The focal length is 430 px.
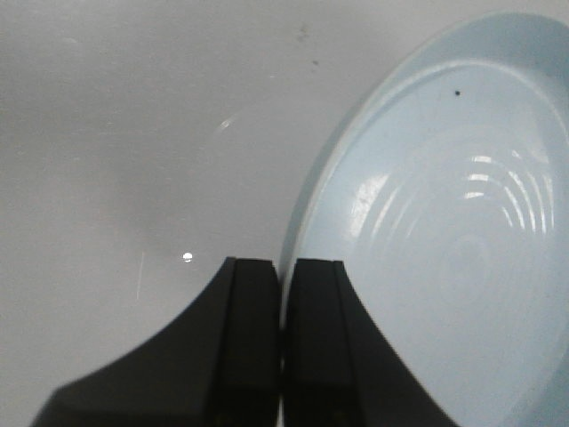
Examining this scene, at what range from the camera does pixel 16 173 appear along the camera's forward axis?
0.208 metres

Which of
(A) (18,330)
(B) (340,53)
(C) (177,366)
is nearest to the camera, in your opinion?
(C) (177,366)

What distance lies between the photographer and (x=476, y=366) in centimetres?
17.0

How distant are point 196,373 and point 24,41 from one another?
19.7 cm

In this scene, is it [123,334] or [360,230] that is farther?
[123,334]

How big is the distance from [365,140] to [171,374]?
90 millimetres

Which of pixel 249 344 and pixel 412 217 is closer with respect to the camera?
pixel 249 344

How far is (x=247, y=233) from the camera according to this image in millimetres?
246

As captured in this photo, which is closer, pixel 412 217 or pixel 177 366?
pixel 177 366

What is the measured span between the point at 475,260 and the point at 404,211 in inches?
1.50

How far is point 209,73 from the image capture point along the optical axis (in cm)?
23.1

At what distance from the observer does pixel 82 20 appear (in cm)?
21.0

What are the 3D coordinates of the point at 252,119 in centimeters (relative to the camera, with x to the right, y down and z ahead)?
(-1.8, -4.1, 24.1)

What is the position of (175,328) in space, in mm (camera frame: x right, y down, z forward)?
(-21, 25, 83)

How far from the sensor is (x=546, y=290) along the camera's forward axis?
0.180 metres

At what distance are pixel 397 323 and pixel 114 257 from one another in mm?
147

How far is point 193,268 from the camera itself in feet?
0.783

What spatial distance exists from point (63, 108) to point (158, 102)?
0.044 meters

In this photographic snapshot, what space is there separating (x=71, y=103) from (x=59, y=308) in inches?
3.99

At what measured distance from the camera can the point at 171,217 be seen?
232mm

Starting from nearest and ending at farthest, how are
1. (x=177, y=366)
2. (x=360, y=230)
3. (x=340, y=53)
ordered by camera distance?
1. (x=177, y=366)
2. (x=360, y=230)
3. (x=340, y=53)

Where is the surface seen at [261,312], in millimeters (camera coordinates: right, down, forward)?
(-5, 25, 93)

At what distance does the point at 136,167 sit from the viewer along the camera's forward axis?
0.736 feet
